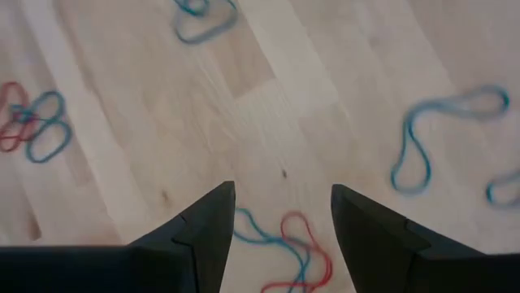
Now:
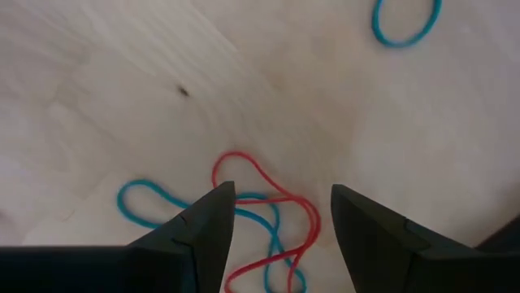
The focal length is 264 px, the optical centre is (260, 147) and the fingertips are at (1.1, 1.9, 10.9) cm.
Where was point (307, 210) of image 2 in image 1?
[327, 261]
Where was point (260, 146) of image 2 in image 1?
[312, 213]
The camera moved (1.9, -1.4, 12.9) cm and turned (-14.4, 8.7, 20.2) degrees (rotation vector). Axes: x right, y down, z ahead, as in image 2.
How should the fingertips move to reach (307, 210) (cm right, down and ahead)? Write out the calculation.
In image 1: (327, 261)
Lens distortion: small
With the camera's turn undone = (327, 261) rotated by (14.4, -8.7, -20.2) degrees = (304, 167)
Disparity in y = 167 - 210 = -43 px
Pixels from centre = 167 - 147 = 20 px
Depth = (focal length * move down - pixels from centre * move ahead) / disparity = (264 * (-1.4) - 20 * 12.9) / (-43) = (-369.6 - 258) / (-43) = -627.6 / (-43) = 14.6 cm
Right of the camera = (x - centre x) * depth / focal length = (307 - 260) * 14.6 / 264 = 2.6 cm
Down from the camera = (y - centre y) * depth / focal length = (210 - 147) * 14.6 / 264 = 3.5 cm
From the fingertips = (right, down, depth) - fingertips = (2.6, 3.5, 14.6) - (1.1, 1.9, 10.9) = (1.5, 1.6, 3.7) cm
Between the fingers? no
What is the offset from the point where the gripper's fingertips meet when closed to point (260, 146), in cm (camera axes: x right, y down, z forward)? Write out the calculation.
In image 1: (312, 213)
Lens distortion: small
With the camera's turn undone = (312, 213) rotated by (14.4, -8.7, -20.2) degrees = (278, 132)
Disparity in x = 278 - 260 = 18 px
Pixels from centre = 278 - 260 = 18 px
Depth = (focal length * move right - pixels from centre * move ahead) / disparity = (264 * 1.9 - 18 * 12.9) / 18 = (501.6 - 232.2) / 18 = 269.4 / 18 = 15.0 cm
Right of the camera = (x - centre x) * depth / focal length = (260 - 260) * 15.0 / 264 = 0.0 cm
Down from the camera = (y - centre y) * depth / focal length = (146 - 147) * 15.0 / 264 = -0.1 cm
From the fingertips = (right, down, depth) - fingertips = (0.0, -0.1, 15.0) - (1.1, 1.9, 10.9) = (-1.1, -2.0, 4.1) cm
Between the fingers? no
